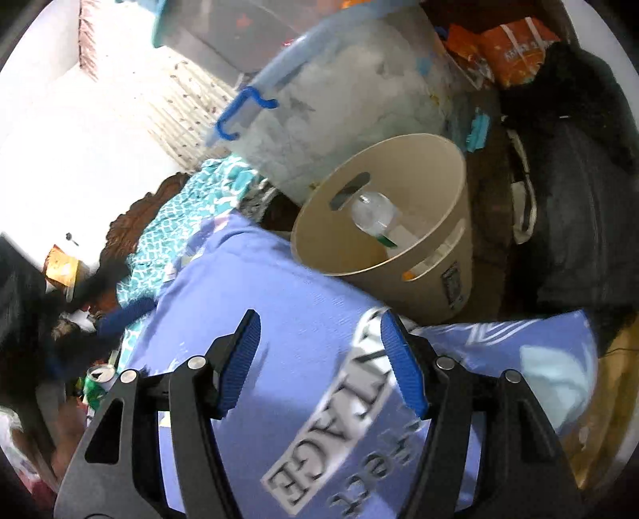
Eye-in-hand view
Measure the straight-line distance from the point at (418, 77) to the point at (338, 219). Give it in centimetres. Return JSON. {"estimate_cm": 25.1}
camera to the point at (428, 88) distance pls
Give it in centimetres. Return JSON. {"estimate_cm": 28.2}
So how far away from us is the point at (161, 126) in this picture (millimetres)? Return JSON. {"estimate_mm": 1625}
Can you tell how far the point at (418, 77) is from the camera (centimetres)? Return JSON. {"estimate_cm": 26.2}
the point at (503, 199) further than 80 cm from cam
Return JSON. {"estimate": false}
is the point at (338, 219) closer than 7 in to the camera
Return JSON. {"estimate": false}
